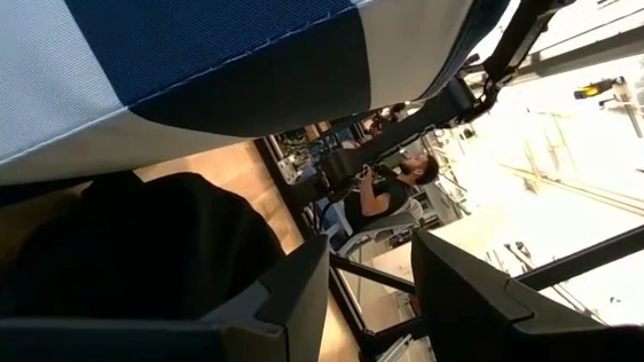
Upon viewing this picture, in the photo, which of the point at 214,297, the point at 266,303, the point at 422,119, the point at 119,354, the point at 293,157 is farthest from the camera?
the point at 293,157

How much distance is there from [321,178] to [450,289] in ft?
2.342

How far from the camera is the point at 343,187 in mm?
769

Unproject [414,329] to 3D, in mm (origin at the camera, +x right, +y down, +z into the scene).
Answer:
(206, 331, 816)

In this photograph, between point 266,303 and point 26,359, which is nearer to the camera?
point 26,359

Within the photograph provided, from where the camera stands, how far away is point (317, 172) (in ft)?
2.595

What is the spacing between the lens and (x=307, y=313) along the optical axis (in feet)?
0.244

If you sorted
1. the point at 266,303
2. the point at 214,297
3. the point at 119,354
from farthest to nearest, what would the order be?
the point at 214,297 > the point at 266,303 > the point at 119,354

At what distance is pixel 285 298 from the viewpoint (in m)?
0.066

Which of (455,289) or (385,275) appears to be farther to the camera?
(385,275)

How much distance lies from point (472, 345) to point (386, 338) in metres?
0.834

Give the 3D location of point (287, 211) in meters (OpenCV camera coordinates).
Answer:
(-0.071, 0.063, 0.767)

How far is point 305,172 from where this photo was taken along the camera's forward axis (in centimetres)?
84.2

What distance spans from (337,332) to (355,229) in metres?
2.013

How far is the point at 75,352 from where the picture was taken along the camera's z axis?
0.035 meters

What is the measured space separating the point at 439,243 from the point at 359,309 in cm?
84.9

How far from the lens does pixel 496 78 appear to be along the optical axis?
0.620 meters

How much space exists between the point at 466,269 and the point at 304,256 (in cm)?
3.6

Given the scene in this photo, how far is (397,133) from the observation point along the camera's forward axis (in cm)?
69.5

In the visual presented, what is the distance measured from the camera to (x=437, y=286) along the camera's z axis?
83 millimetres

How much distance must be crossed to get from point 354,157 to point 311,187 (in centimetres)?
11.9

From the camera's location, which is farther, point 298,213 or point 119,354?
point 298,213

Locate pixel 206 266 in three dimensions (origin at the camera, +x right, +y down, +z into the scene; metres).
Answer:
(-0.056, 0.042, 0.182)
